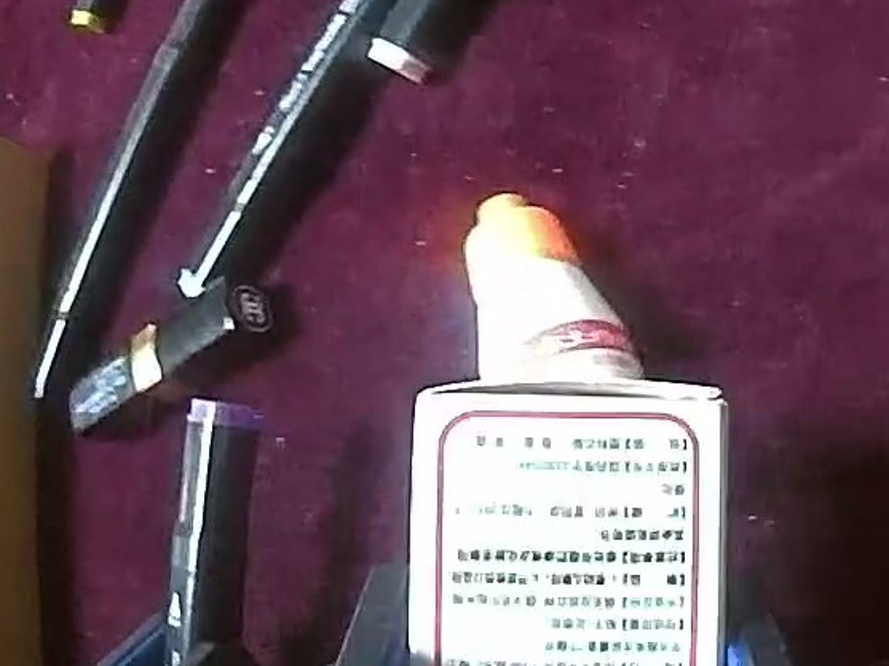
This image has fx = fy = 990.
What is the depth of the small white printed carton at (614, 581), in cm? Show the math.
Actual size ≈ 3.2 cm
Endpoints: (407, 581), (727, 581)
Size in pixels = 727 − 407 = 320 px
Depth = focal length × actual size / size in pixels = 990 × 3.2 / 320 = 9.9 cm
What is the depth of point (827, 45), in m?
0.180
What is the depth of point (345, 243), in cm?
23.8
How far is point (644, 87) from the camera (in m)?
0.201
